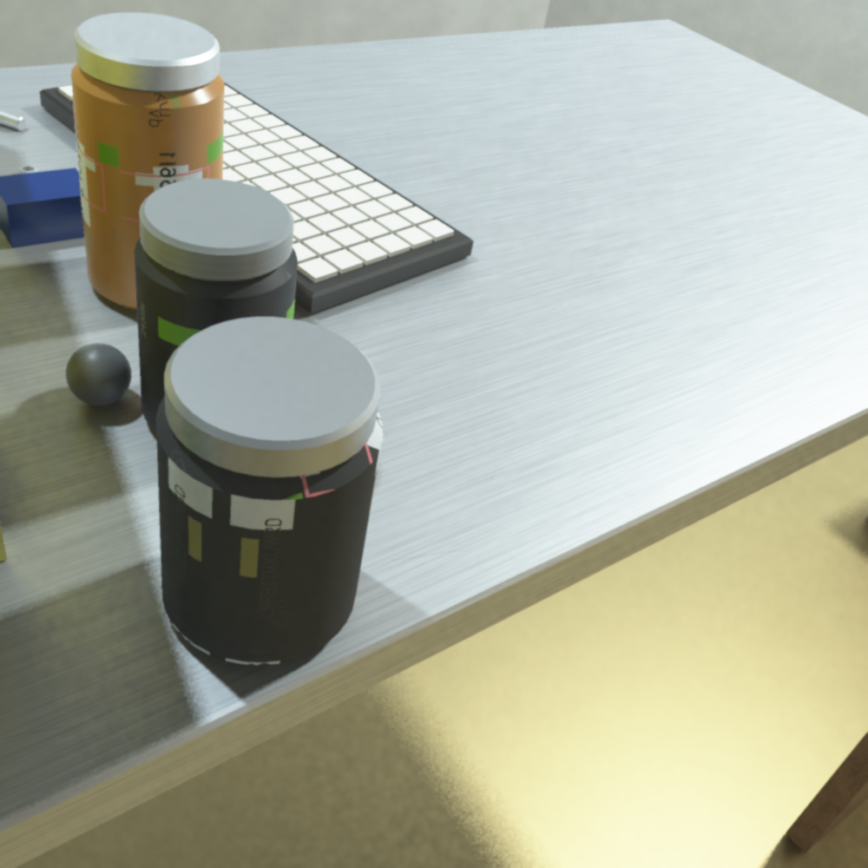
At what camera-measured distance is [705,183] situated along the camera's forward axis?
75.9 cm

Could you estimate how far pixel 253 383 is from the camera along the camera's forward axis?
301mm

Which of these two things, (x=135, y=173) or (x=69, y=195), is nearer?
(x=135, y=173)

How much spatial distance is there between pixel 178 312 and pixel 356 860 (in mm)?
874

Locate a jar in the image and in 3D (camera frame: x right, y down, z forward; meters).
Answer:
[265,486], at (-0.052, 0.016, 0.291)

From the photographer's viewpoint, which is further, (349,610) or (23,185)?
(23,185)

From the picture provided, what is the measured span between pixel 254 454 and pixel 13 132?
0.469m

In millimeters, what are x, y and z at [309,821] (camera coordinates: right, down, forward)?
(-144, 448, 1101)

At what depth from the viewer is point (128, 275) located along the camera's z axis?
48.6cm

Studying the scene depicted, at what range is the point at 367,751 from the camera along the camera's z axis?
1.181 m

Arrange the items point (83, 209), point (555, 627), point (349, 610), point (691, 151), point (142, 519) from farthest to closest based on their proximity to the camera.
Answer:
point (555, 627)
point (691, 151)
point (83, 209)
point (142, 519)
point (349, 610)

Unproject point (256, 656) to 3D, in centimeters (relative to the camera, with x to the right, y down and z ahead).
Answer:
(-6.4, 8.0, 34.1)

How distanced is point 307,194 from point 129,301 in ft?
0.505

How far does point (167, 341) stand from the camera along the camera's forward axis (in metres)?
0.391

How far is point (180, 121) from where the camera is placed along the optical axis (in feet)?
1.444

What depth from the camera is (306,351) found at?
1.042 feet

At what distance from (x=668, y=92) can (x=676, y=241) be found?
31.1 centimetres

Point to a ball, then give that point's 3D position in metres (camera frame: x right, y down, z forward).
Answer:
(98, 374), at (-0.150, -0.027, 0.426)

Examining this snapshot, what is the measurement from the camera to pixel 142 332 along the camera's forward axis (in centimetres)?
40.1
